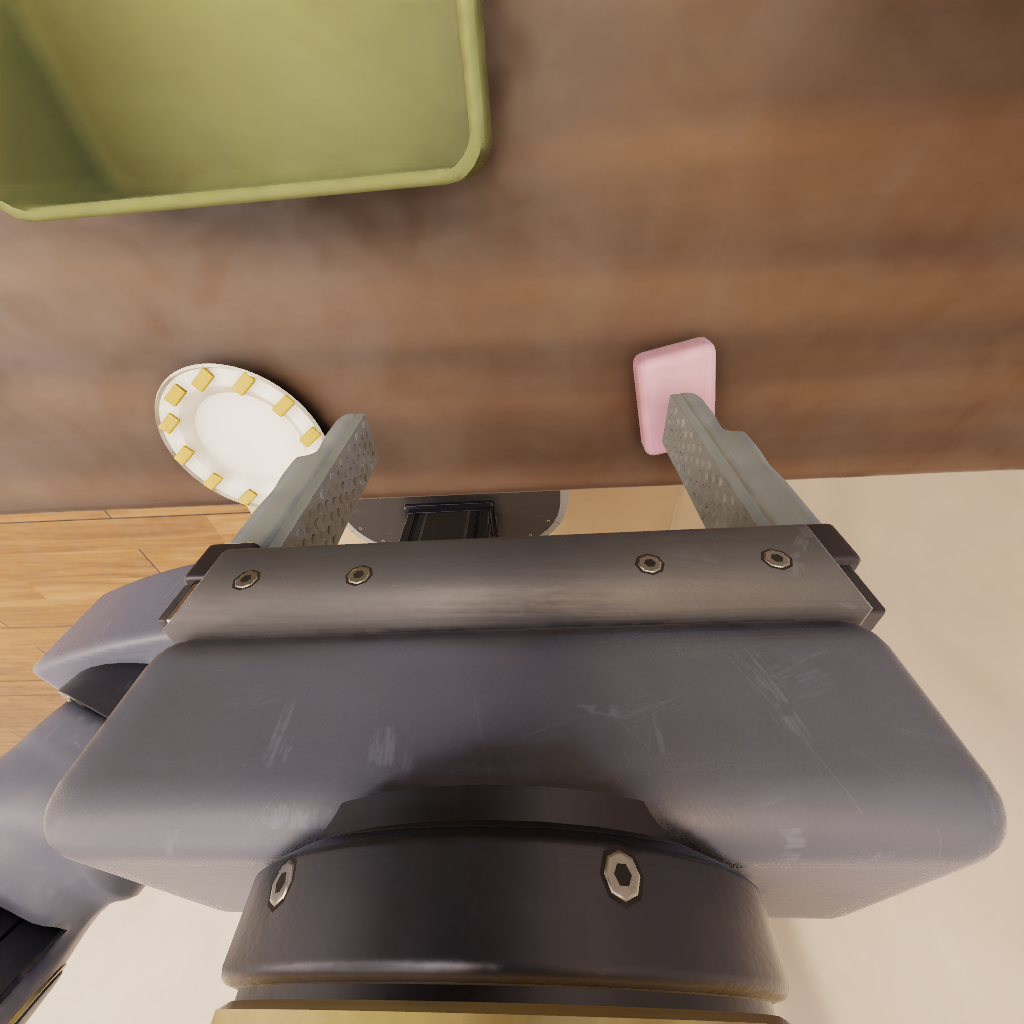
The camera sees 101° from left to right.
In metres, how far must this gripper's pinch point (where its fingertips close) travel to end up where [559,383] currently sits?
0.037

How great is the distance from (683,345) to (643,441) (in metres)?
0.042

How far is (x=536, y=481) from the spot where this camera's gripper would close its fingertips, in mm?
59

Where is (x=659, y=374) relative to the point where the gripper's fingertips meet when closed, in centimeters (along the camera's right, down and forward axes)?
(5.6, -2.2, 0.4)

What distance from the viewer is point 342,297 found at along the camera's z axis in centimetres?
16.3

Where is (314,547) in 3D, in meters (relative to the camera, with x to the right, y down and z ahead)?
(-0.038, 0.007, 0.081)

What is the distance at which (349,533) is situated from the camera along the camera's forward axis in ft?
4.092

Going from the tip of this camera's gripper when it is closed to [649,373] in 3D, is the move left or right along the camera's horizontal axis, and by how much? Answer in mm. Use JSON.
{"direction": "right", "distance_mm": 52}

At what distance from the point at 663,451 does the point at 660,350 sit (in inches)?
1.70

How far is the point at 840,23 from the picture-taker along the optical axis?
4.55 inches

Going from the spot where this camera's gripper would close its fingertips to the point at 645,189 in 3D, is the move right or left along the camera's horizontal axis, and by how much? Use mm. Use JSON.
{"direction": "right", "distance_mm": 43}

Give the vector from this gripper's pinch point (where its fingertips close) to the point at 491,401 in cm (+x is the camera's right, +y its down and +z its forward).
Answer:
(-1.1, -1.7, 2.8)

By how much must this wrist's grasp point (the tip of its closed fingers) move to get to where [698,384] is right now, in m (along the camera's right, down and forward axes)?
(0.072, -0.018, 0.006)

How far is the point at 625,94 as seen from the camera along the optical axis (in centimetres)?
12.5

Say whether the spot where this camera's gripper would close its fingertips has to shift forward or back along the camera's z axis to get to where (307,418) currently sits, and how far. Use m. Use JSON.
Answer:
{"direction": "forward", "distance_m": 0.025}

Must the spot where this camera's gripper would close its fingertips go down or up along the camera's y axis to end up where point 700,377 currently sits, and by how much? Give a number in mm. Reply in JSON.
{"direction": "up", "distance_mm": 21}

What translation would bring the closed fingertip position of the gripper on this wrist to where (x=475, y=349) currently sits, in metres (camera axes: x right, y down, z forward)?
(-0.017, -0.035, 0.013)

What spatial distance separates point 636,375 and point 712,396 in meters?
0.032

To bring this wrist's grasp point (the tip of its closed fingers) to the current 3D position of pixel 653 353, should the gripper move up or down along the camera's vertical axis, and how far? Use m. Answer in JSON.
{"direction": "up", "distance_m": 0.030}

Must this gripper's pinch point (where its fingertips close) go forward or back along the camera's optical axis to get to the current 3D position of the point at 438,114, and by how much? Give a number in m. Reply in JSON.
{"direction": "back", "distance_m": 0.034}
